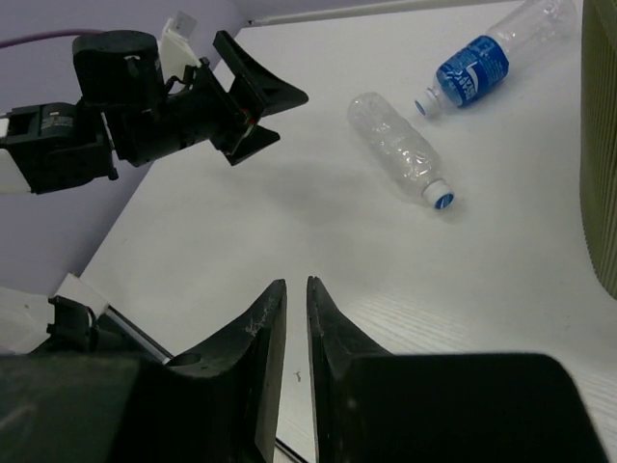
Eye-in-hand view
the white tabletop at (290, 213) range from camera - 0.58 m
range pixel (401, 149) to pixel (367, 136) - 0.08 m
